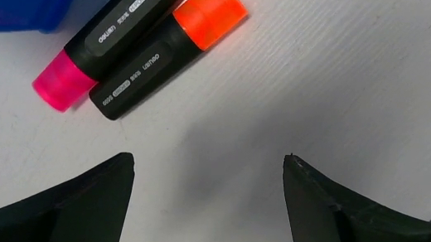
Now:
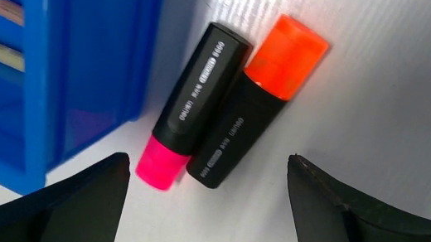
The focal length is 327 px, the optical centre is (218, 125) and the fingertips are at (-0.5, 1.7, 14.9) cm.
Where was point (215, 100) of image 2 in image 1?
[138, 32]
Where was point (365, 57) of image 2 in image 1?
[272, 34]
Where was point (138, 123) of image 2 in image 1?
[46, 37]
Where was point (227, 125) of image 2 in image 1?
[143, 58]
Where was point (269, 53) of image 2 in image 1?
[200, 3]
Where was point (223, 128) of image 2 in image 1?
[138, 60]
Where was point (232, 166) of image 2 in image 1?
[136, 101]
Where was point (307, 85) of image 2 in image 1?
[222, 42]
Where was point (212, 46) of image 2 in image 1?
out of view
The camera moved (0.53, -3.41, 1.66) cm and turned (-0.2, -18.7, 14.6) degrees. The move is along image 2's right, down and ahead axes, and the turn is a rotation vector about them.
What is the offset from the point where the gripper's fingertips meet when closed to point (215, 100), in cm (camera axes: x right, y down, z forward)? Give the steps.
Same point in image 1: (138, 32)
Lens distortion: small
With the camera's turn undone = (138, 32) rotated by (0.2, 18.7, -14.6) degrees = (225, 43)
Parallax in y = 43 − 100 = -57 px
Pixels from centre = 43 − 125 = -82 px
Depth = (focal length × move down − pixels from centre × move ahead) ÷ parallax = (327 × (-3.41) − (-82) × 1.66) ÷ (-57) = (-1115.07 − (-136.12)) ÷ (-57) = -978.95 ÷ (-57) = 17.2 cm
Right of the camera = (x − centre x) × depth ÷ focal length = (215 − 218) × 17.2 ÷ 327 = -0.2 cm
Down from the camera = (y − centre y) × depth ÷ focal length = (100 − 125) × 17.2 ÷ 327 = -1.3 cm
Offset = (right, down, depth) − fingertips = (-0.2, -1.3, 17.2) − (-0.5, 1.7, 14.9) = (0.3, -3.0, 2.3) cm
Would closing now pinch that exact spot? no
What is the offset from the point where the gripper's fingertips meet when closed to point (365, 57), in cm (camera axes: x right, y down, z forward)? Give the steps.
Same point in image 1: (272, 34)
Lens distortion: small
With the camera's turn undone = (272, 34) rotated by (0.2, 18.7, -14.6) degrees = (362, -3)
Parallax in y = -3 − 57 = -60 px
Pixels from centre = -3 − 125 = -128 px
Depth = (focal length × move down − pixels from centre × move ahead) ÷ parallax = (327 × (-3.41) − (-128) × 1.66) ÷ (-60) = (-1115.07 − (-212.48)) ÷ (-60) = -902.59 ÷ (-60) = 15.0 cm
Right of the camera = (x − centre x) × depth ÷ focal length = (365 − 218) × 15.0 ÷ 327 = 6.7 cm
Down from the camera = (y − centre y) × depth ÷ focal length = (57 − 125) × 15.0 ÷ 327 = -3.1 cm
Offset = (right, down, depth) − fingertips = (6.7, -3.1, 15.0) − (-0.5, 1.7, 14.9) = (7.2, -4.8, 0.1) cm
Would closing now pinch that exact spot? no
